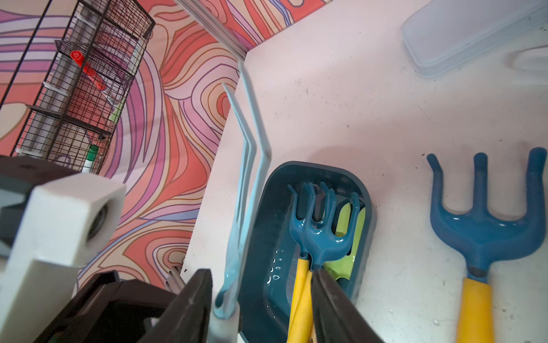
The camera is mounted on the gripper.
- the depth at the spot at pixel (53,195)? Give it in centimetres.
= 7.7
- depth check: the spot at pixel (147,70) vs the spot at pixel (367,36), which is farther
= spot at pixel (147,70)
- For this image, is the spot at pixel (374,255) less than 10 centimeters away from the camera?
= No.
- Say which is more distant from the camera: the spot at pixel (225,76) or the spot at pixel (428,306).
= spot at pixel (225,76)
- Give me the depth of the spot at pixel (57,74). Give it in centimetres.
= 38.9
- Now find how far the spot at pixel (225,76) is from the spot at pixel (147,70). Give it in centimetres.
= 24.1
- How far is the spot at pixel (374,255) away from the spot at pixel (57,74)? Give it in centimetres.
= 64.5
